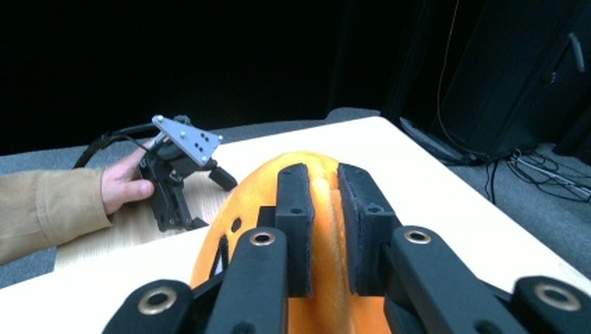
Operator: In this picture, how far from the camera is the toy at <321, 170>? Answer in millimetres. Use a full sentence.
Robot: The toy at <321, 170> appears at a camera distance of 108 millimetres.
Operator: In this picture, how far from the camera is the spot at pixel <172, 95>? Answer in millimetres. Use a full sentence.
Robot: The spot at pixel <172, 95> appears at a camera distance of 1330 millimetres.
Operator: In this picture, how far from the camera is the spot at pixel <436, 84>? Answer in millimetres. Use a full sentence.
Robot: The spot at pixel <436, 84> appears at a camera distance of 1528 millimetres.
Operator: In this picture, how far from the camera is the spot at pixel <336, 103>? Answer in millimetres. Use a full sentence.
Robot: The spot at pixel <336, 103> appears at a camera distance of 1642 millimetres.
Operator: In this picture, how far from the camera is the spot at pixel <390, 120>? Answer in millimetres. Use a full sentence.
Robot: The spot at pixel <390, 120> appears at a camera distance of 1713 millimetres.
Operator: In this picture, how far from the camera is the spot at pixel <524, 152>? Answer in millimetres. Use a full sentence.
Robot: The spot at pixel <524, 152> appears at a camera distance of 1687 millimetres.
